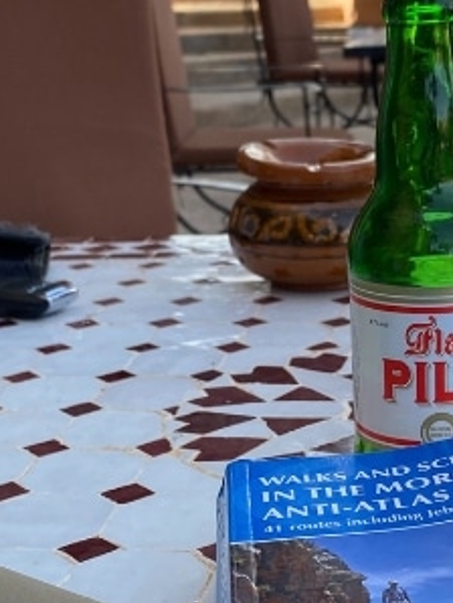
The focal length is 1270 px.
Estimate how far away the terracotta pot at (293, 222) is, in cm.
135.5
